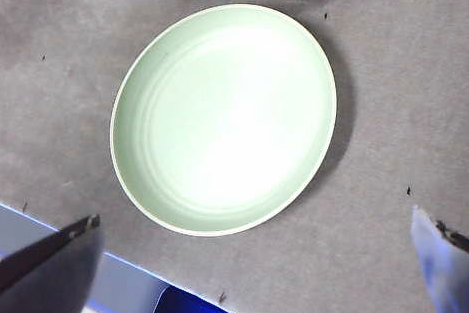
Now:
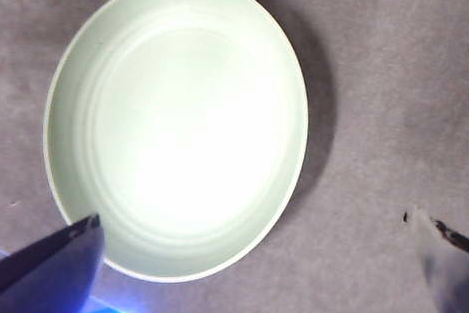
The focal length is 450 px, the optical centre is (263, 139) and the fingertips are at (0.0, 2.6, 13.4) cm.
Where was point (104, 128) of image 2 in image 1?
[161, 120]
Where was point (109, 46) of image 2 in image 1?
[173, 56]
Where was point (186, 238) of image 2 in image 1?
[224, 208]
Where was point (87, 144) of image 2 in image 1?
[144, 133]
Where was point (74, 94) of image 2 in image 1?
[141, 90]
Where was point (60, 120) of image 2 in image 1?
[127, 109]
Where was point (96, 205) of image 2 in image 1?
[147, 181]
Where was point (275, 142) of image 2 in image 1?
[305, 133]
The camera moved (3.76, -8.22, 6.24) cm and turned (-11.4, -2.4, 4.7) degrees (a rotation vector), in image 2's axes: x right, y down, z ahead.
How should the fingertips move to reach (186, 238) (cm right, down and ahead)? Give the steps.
Match in image 1: (224, 208)
Lens distortion: small
Corrected for the turn = (224, 208) rotated by (11.4, 2.4, -4.7) degrees = (245, 120)
Shift in y = 120 - 238 = -118 px
Pixels from centre = 120 - 139 = -19 px
Depth = (focal length * move down - pixels from centre * move ahead) / shift = (450 * (-8.22) - (-19) * 6.24) / (-118) = (-3699 - (-118.56)) / (-118) = -3580.44 / (-118) = 30.3 cm
Right of the camera = (x - centre x) * depth / focal length = (186 - 263) * 30.3 / 450 = -5.2 cm
Down from the camera = (y - centre y) * depth / focal length = (238 - 139) * 30.3 / 450 = 6.7 cm
Offset = (right, down, depth) - fingertips = (-5.2, 6.7, 30.3) - (0.0, 2.6, 13.4) = (-5.2, 4.1, 16.9) cm
Would the fingertips close on that exact spot? no
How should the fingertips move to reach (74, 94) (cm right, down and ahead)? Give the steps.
Match in image 1: (141, 90)
Lens distortion: small
Corrected for the turn = (141, 90) rotated by (11.4, 2.4, -4.7) degrees = (149, 7)
Shift in y = 7 - 94 = -87 px
Pixels from centre = 7 - 139 = -132 px
Depth = (focal length * move down - pixels from centre * move ahead) / shift = (450 * (-8.22) - (-132) * 6.24) / (-87) = (-3699 - (-823.68)) / (-87) = -2875.32 / (-87) = 33.0 cm
Right of the camera = (x - centre x) * depth / focal length = (74 - 263) * 33.0 / 450 = -13.9 cm
Down from the camera = (y - centre y) * depth / focal length = (94 - 139) * 33.0 / 450 = -3.3 cm
Offset = (right, down, depth) - fingertips = (-13.9, -3.3, 33.0) - (0.0, 2.6, 13.4) = (-13.9, -5.9, 19.6) cm
Would the fingertips close on that exact spot? no
